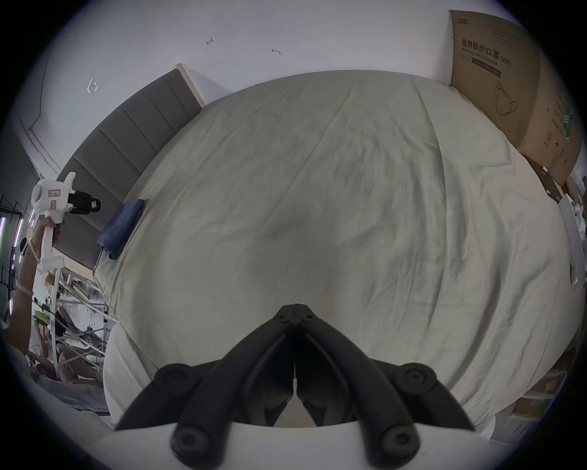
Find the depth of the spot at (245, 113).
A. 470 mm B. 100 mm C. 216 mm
A. 470 mm
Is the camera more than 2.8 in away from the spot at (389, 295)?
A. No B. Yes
B. Yes
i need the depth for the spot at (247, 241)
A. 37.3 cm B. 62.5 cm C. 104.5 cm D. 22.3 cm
D. 22.3 cm
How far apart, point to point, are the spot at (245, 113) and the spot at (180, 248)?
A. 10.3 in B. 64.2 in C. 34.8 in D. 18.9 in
D. 18.9 in
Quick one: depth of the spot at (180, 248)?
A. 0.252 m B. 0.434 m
A. 0.252 m
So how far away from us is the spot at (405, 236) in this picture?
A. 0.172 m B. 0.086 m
A. 0.172 m
